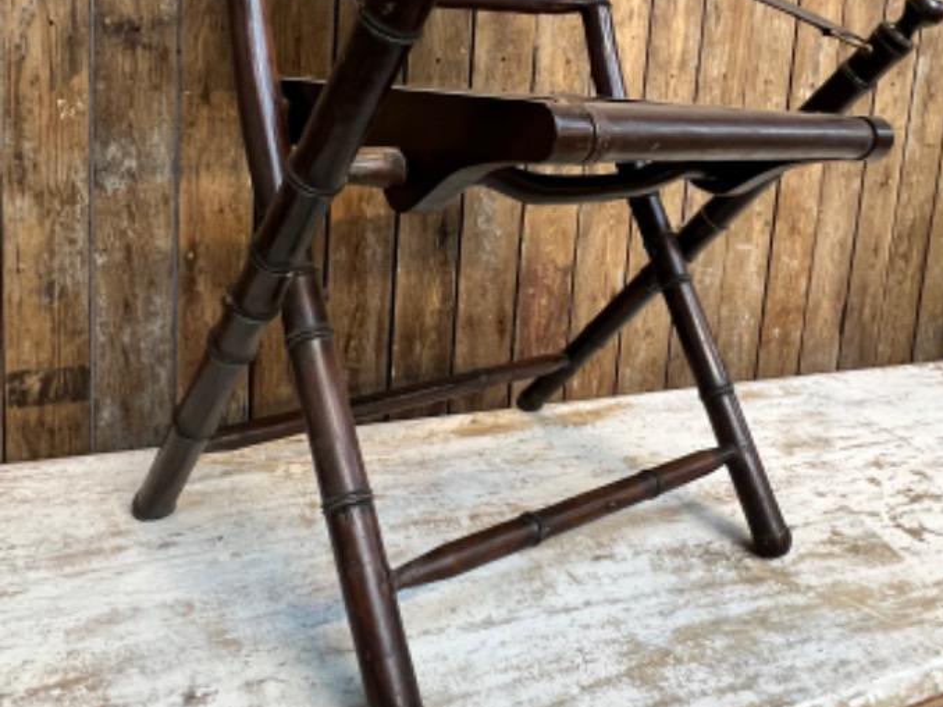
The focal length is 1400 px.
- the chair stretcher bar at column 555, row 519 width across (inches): 1.0
